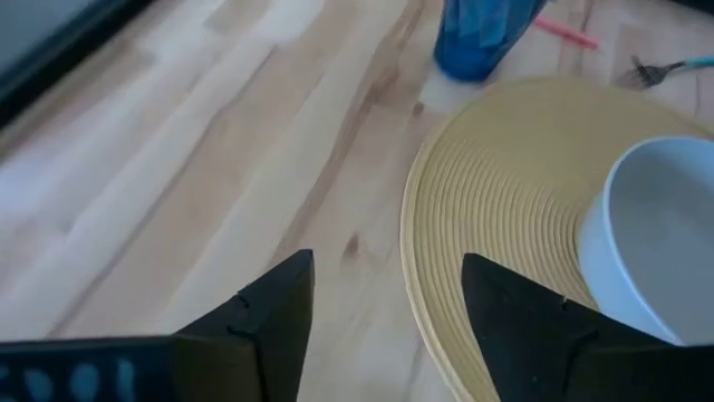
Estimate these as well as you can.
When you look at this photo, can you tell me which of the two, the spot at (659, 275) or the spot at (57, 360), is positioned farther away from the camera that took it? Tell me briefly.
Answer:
Probably the spot at (659, 275).
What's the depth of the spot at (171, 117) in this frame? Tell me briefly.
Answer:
Around 11.7 inches.
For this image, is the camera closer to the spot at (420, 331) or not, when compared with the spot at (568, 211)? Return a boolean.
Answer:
True
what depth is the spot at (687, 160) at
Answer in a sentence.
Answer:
That's 10.5 inches.
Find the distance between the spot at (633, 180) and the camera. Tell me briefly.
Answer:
Roughly 11.0 inches from the viewpoint.
